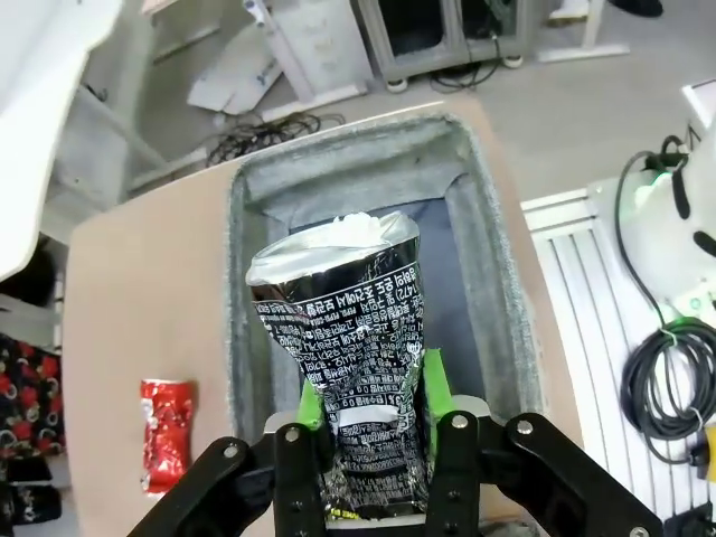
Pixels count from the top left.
**Estimate the camera's range to the black can near (348, 324).
[A] 62 centimeters
[B] 19 centimeters
[C] 11 centimeters
[D] 35 centimeters**
C

**camera to the spot at (638, 72) distance pls
[A] 276 centimeters
[B] 592 centimeters
[C] 128 centimeters**
C

**Depth ordering question: the spot at (373, 189) in front of the spot at (60, 261) relative to the camera?
[A] No
[B] Yes**
B

**The spot at (121, 30) and the spot at (489, 330): which is further from the camera?
[A] the spot at (489, 330)
[B] the spot at (121, 30)**
B

**Depth to the spot at (298, 254), please.
[A] 11 centimeters
[B] 22 centimeters**
A

**How far does the spot at (616, 111) lie from the point of view of this shot?
[A] 126 centimeters
[B] 489 centimeters
[C] 64 centimeters
[D] 248 centimeters**
A

**Calculate the distance from the spot at (638, 72) to the spot at (298, 254).
[A] 190 centimeters
[B] 403 centimeters**
A

**Calculate the distance from the spot at (489, 330) to the black can near (348, 324).
[A] 4 centimeters
[B] 7 centimeters
[C] 25 centimeters
[D] 13 centimeters**
C

